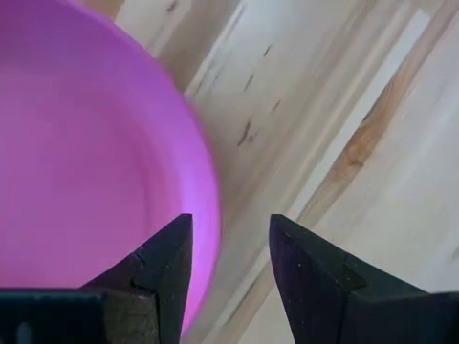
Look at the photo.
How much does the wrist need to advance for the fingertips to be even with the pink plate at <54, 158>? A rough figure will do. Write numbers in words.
four centimetres
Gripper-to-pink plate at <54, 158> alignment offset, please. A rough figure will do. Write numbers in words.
eight centimetres to the left and one centimetre up
